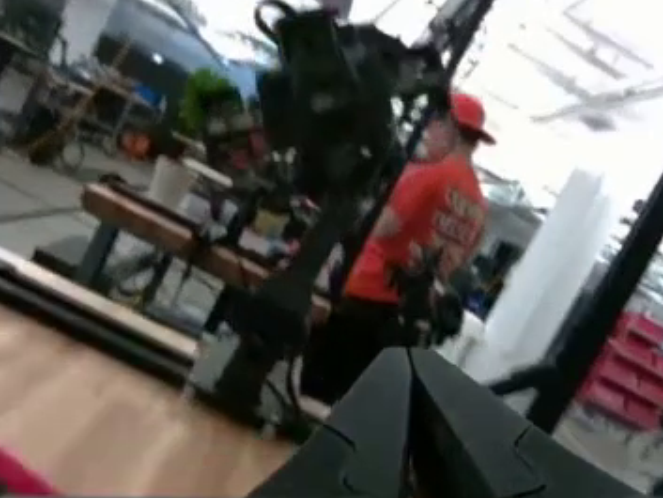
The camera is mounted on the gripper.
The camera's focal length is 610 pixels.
Question: Farther one, pixel (385, 249) or pixel (126, 356)?
[A] pixel (126, 356)
[B] pixel (385, 249)
Answer: B

Question: If I'm looking through this camera, how far away is pixel (68, 453)?
[A] 523 mm
[B] 249 mm
Answer: A

Question: Identify the one closer to the camera: pixel (369, 156) or pixel (4, 4).
[A] pixel (4, 4)
[B] pixel (369, 156)
Answer: B

Question: Measure how far pixel (126, 356) and pixel (369, 156) are from each other.
[A] 693 mm
[B] 1160 mm
[C] 247 mm
[D] 414 mm
Answer: D

Question: Give the 3D distance separating pixel (4, 4) and pixel (385, 249).
[A] 4984 mm
[B] 8717 mm
[C] 1629 mm
[D] 2850 mm
Answer: A

Question: Give the 3D distance separating pixel (637, 363) and pixel (68, 453).
[A] 11502 mm
[B] 5929 mm
Answer: B

Question: Tell me the distance from the viewpoint to pixel (654, 245).
[A] 727 mm
[B] 126 mm
[C] 405 mm
[D] 226 mm
Answer: A

Question: Give the depth of pixel (637, 363) relative to the camera.
[A] 2568 mm
[B] 5504 mm
[C] 1198 mm
[D] 559 mm
Answer: B

